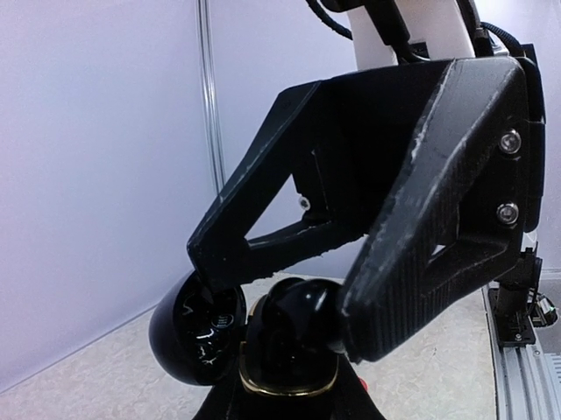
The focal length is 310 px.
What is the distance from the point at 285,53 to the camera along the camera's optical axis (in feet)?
2.51

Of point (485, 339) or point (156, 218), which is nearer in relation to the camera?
point (485, 339)

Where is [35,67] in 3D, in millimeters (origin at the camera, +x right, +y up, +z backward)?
(-491, 285, -432)

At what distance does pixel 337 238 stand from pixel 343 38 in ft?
2.41

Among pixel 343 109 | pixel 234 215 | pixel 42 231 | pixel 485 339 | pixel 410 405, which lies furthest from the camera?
pixel 42 231

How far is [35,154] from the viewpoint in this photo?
46.0 cm

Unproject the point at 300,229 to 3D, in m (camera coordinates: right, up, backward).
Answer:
(0.006, -0.007, -0.108)

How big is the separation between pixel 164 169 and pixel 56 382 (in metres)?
0.57

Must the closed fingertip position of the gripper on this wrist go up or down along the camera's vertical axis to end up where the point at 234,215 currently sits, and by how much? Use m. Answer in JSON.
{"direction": "up", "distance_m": 0.049}

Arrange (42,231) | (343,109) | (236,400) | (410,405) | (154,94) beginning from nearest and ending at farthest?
(236,400), (343,109), (410,405), (42,231), (154,94)

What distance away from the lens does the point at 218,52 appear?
0.86 metres

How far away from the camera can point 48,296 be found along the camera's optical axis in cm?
48.0

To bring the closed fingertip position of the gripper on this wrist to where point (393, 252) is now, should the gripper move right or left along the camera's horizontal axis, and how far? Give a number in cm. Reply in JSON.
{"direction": "right", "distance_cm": 1.6}

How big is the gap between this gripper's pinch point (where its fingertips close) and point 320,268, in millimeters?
742

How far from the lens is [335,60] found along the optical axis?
0.71 meters

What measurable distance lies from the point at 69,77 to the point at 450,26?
2.277 ft

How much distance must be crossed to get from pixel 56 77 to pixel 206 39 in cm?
50.8

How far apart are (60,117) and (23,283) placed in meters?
0.34

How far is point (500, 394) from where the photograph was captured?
0.29m

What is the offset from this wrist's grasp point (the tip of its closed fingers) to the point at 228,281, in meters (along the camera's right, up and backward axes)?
(-0.016, 0.031, 0.011)

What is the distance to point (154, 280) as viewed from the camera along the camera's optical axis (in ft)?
2.41

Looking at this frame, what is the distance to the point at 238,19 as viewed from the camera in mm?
801

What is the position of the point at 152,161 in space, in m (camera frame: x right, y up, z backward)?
(-0.326, 0.124, -0.728)

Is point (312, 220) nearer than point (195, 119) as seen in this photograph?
Yes

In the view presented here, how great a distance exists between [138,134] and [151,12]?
0.35 meters

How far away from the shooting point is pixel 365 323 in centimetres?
4.3

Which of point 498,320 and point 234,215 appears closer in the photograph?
point 234,215
